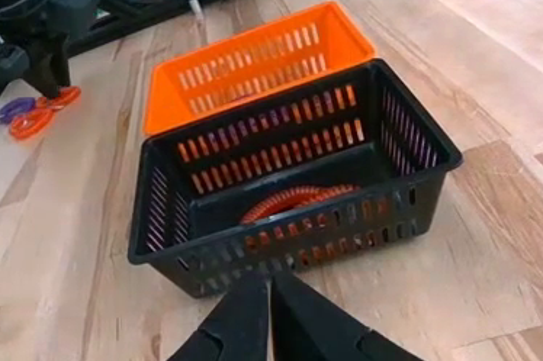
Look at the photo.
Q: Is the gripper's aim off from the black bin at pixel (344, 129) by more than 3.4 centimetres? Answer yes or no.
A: Yes.
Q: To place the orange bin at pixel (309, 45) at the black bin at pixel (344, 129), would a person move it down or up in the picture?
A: Down.
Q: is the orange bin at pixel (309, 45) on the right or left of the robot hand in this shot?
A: Right.
